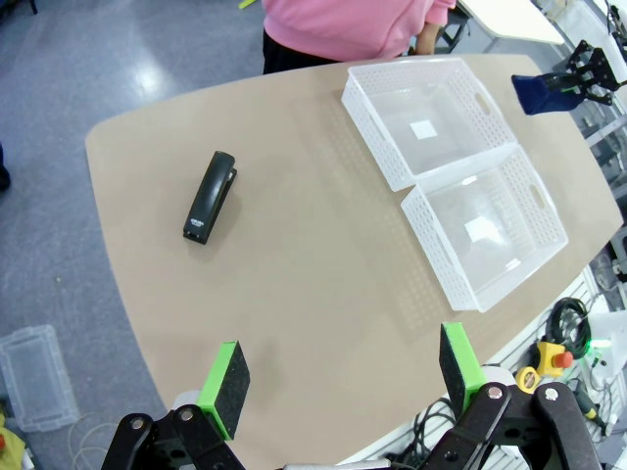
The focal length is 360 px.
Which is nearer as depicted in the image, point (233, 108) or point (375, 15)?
point (233, 108)

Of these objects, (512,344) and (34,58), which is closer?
(512,344)

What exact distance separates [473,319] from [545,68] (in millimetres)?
3209

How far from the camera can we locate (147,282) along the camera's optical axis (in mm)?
427

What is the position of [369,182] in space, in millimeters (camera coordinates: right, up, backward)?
(88, 92, -559)

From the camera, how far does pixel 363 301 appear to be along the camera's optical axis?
49.9cm

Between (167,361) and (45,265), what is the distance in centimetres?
117.7

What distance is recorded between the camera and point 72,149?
4.313 ft

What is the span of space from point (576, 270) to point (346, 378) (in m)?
0.591

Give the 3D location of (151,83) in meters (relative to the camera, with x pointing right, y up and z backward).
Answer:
(-0.812, 0.778, -1.517)

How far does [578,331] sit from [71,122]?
212.3 centimetres

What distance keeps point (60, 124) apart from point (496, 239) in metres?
1.803

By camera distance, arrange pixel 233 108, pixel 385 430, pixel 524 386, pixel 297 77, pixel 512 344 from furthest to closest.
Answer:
pixel 512 344 > pixel 524 386 > pixel 297 77 > pixel 233 108 > pixel 385 430

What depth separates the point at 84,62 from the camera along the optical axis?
57.29 inches

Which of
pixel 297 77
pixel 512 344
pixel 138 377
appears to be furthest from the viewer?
pixel 138 377

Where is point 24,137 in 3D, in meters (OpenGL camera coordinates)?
(-1.409, 0.499, -1.259)

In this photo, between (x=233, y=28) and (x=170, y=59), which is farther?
(x=233, y=28)

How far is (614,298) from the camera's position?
1.925m

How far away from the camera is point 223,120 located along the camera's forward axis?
524 mm

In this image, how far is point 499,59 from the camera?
805 mm

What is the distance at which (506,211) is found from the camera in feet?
2.041

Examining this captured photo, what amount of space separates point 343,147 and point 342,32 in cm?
29.5

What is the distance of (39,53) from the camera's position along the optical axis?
4.592 feet
